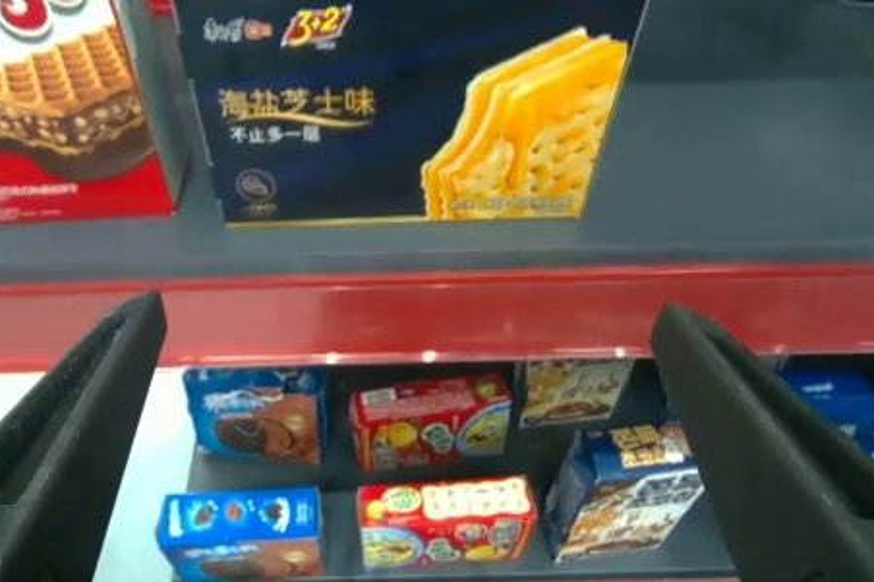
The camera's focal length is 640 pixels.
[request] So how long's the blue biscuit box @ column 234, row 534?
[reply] around 128 millimeters
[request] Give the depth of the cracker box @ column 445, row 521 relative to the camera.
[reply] It's 523 millimeters away.
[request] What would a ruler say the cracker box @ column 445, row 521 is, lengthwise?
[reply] I'd put the cracker box @ column 445, row 521 at 143 millimeters.
